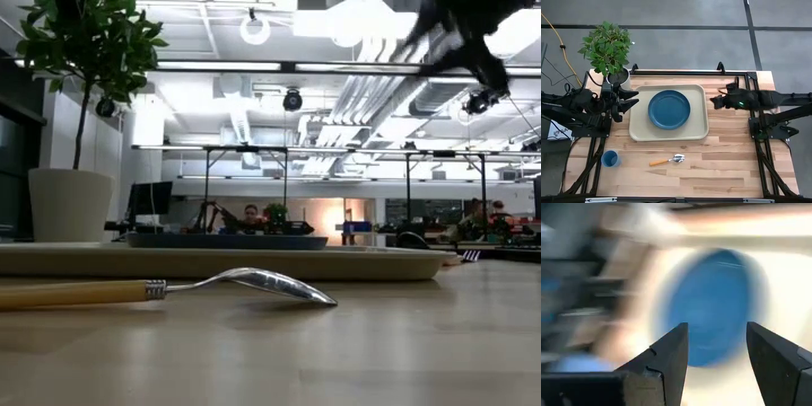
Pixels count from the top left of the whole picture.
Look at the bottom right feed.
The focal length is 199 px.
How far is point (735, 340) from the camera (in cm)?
33.7
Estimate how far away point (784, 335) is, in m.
0.302
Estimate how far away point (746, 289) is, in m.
0.359
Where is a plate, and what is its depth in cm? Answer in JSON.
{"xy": [712, 313], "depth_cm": 38.1}
